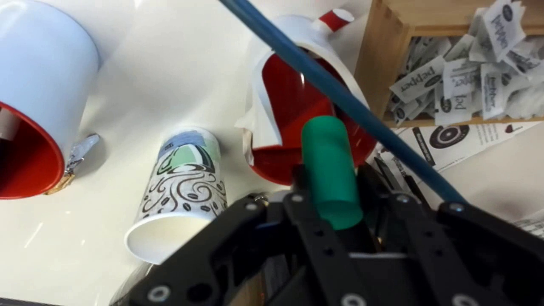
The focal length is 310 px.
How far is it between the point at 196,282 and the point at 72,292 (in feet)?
2.123

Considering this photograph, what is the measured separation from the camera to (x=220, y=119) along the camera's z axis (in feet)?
1.040

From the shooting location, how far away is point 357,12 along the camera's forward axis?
9.98 inches

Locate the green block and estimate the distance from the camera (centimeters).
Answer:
(330, 157), 16.6 centimeters

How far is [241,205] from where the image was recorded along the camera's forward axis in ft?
0.392

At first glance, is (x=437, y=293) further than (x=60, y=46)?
No

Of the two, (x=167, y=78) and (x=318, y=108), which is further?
(x=167, y=78)

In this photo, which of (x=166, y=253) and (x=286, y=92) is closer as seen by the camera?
(x=286, y=92)

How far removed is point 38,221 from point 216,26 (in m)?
0.363

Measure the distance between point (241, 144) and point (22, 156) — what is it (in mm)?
190

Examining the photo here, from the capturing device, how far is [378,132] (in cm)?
15.3

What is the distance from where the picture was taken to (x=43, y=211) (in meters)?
0.395

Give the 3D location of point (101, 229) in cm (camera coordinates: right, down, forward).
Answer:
(-24.3, 10.6, 43.9)

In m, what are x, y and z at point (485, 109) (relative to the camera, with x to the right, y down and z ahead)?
(0.151, -0.032, 0.223)

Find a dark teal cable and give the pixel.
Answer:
[322, 78]

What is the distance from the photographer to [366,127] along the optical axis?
153 mm

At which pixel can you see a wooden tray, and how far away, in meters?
(379, 51), 0.240 meters

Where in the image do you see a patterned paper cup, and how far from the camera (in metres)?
[185,186], 0.256 metres

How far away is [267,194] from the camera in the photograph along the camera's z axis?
0.416 metres

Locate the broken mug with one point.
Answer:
[284,95]

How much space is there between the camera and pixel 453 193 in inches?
6.52

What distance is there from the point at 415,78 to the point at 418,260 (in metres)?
0.169
